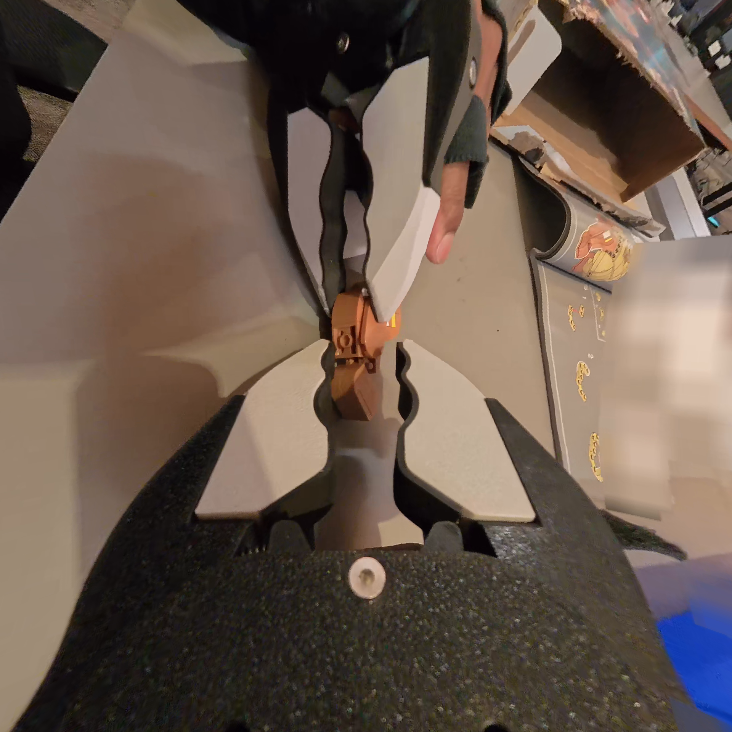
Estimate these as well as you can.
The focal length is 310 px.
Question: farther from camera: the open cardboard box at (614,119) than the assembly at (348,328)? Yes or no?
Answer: yes

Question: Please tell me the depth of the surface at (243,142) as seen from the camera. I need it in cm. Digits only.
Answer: 17.7

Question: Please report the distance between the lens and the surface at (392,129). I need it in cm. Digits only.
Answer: 11.5

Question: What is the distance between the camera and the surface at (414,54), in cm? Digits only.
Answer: 10.6

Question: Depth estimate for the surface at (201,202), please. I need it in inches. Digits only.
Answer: 6.2

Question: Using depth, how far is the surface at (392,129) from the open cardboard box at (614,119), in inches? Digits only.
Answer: 21.1

